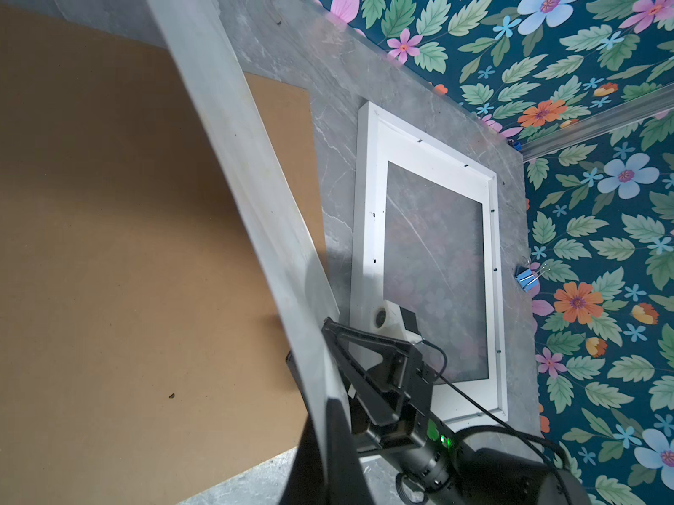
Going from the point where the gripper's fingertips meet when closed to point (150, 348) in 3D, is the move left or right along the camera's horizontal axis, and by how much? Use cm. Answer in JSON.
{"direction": "left", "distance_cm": 16.3}

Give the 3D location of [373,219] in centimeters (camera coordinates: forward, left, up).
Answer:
(38.2, -4.7, 4.1)

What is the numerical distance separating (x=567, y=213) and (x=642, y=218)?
12.4 centimetres

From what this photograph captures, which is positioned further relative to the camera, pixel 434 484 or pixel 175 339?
pixel 175 339

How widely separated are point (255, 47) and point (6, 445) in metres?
0.417

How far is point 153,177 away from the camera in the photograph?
26.5 cm

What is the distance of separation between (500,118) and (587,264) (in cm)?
36.5

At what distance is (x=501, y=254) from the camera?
614mm

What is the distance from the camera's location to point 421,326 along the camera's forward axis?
1.457 ft

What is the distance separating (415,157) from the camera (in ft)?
1.570

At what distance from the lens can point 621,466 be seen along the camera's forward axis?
0.562 meters

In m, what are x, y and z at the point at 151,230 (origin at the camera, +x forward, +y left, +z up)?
(0.258, 0.173, 0.019)

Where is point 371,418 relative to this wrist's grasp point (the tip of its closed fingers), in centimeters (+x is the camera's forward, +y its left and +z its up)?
(11.2, -2.8, -6.2)

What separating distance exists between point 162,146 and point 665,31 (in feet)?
2.479

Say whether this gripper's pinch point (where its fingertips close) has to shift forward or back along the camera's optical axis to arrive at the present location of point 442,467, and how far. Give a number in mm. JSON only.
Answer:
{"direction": "forward", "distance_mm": 133}

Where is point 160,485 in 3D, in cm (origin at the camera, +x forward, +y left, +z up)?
(23.8, 15.3, -19.0)

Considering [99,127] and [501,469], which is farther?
[99,127]

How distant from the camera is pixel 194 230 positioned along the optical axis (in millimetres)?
279

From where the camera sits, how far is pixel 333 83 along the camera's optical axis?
40.7cm

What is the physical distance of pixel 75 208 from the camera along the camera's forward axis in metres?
0.231

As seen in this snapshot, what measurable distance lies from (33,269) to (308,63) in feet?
1.195

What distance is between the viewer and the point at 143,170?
26.1cm

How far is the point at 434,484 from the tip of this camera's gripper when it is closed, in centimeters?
19.8

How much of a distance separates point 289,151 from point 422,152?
25.2 centimetres

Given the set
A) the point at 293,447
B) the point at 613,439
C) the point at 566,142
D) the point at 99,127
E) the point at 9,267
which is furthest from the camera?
the point at 566,142

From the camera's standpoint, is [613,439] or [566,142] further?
[566,142]

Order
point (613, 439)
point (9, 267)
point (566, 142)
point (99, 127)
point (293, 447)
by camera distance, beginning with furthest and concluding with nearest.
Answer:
point (566, 142)
point (613, 439)
point (293, 447)
point (99, 127)
point (9, 267)
